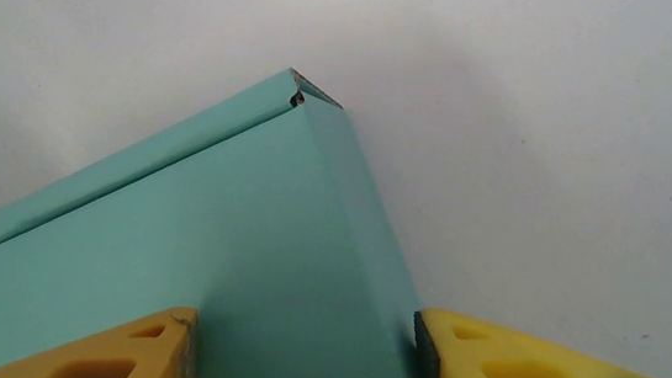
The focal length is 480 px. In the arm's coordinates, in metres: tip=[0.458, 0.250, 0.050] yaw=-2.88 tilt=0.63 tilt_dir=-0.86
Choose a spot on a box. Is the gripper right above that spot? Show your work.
Box: at (268, 265)
Where the gripper would land: (312, 336)
Offset right in the picture ≈ -0.006 m
Offset up in the picture ≈ 0.014 m
Picture right, in the arm's axes = (cos(yaw), sin(yaw)) = (cos(-2.88), sin(-2.88)) = (-0.966, -0.259)
Picture up, in the arm's axes = (-sin(yaw), cos(yaw)) = (0.259, -0.966)
Move = offset right × picture right + offset up × picture up = -0.006 × (-0.966, -0.259) + 0.014 × (0.259, -0.966) = (0.009, -0.012) m
New position = tip + move = (0.458, 0.250) + (0.009, -0.012) = (0.467, 0.238) m
Length of the move = √(0.009² + (-0.012)²) = 0.015 m
Lined up (within 0.02 m)? 0.015 < 0.02, so yes
